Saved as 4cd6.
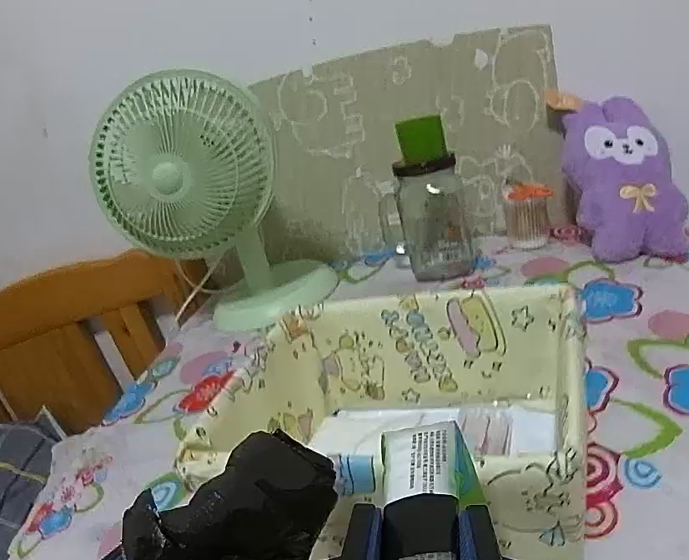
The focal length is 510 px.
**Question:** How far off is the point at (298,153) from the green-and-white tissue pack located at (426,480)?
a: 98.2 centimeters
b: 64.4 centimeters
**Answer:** b

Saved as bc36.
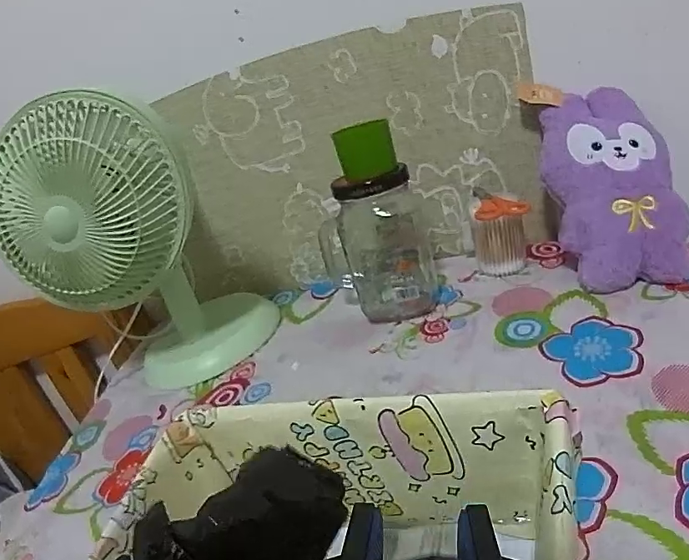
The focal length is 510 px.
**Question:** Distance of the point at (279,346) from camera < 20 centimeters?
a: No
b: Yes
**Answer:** a

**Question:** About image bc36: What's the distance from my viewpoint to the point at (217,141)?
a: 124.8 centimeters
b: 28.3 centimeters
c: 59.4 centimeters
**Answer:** c

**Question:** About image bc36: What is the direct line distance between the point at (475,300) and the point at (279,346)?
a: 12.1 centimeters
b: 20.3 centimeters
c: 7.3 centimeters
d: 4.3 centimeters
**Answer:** b

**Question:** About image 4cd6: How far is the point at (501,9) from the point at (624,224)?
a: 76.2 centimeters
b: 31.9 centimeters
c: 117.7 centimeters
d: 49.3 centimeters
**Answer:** b

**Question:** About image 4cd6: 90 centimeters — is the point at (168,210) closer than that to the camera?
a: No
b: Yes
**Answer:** b

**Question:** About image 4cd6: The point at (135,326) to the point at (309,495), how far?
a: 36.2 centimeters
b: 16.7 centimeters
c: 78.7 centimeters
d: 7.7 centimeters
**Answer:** c

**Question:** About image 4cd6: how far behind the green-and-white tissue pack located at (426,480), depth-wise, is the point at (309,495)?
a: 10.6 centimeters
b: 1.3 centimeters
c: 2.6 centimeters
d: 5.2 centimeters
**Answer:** c

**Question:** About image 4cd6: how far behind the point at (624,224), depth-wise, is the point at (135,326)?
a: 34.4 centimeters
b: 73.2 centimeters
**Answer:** a

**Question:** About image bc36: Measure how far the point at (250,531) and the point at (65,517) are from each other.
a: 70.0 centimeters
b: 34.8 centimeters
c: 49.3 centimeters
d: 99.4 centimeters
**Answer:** b

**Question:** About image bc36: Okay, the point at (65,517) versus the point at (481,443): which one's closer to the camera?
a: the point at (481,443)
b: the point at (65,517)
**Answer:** a

